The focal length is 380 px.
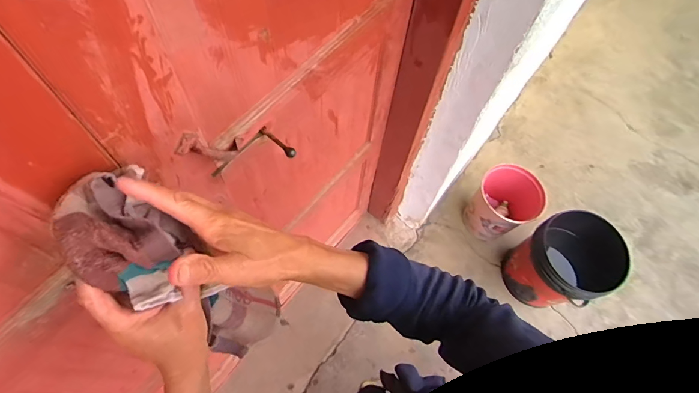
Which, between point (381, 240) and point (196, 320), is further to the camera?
point (381, 240)

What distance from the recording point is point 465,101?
3.239ft

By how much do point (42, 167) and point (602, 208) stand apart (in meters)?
2.18

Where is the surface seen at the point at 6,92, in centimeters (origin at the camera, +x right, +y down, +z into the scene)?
(-26.1, -7.9, 29.0)

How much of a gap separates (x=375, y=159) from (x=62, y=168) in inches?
39.33

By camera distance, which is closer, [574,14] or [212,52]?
[212,52]

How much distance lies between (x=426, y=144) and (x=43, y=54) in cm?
102.9

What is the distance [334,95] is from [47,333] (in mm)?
590

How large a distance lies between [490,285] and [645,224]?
89.8 cm

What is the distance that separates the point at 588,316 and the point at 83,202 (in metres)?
1.81

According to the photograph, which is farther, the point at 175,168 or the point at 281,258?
the point at 175,168

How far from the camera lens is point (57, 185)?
366 mm

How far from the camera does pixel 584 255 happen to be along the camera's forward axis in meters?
1.46

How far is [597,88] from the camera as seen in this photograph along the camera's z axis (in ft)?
7.71

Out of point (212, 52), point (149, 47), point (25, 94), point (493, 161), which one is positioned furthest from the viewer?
point (493, 161)

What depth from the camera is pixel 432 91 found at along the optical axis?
991mm

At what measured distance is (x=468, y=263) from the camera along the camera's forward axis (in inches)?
64.75

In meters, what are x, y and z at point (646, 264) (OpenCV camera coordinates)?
(1.349, 0.310, 1.733)

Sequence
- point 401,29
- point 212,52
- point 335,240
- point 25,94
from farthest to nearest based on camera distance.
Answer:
1. point 335,240
2. point 401,29
3. point 212,52
4. point 25,94

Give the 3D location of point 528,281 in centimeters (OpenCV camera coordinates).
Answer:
(67.9, 32.2, 144.6)

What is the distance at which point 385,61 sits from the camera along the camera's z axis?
0.88 m

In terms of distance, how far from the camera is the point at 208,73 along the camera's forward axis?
1.516 feet

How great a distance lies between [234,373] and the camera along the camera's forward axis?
1365 mm
